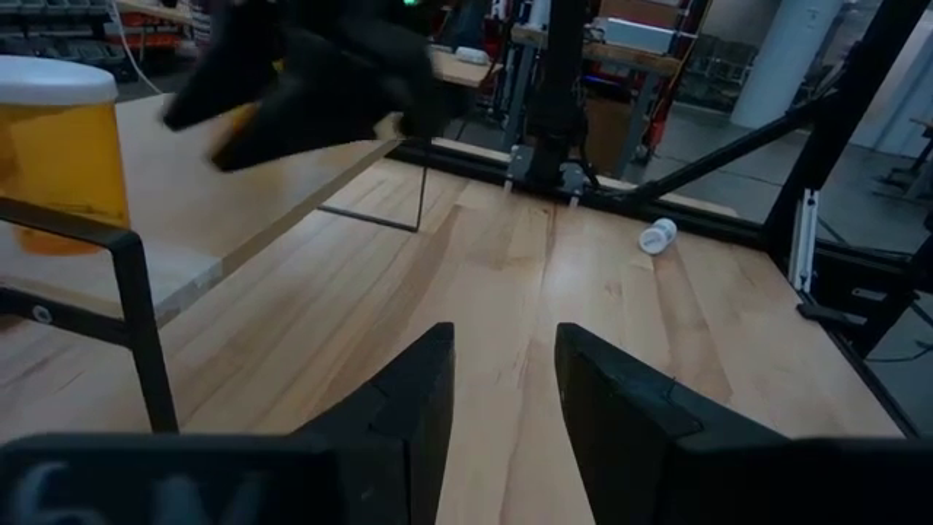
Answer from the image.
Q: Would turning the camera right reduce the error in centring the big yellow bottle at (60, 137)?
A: No
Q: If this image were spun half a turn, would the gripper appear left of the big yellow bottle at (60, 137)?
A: Yes
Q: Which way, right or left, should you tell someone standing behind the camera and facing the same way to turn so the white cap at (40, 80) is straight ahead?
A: Left
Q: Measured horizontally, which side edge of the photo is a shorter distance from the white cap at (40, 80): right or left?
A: Left
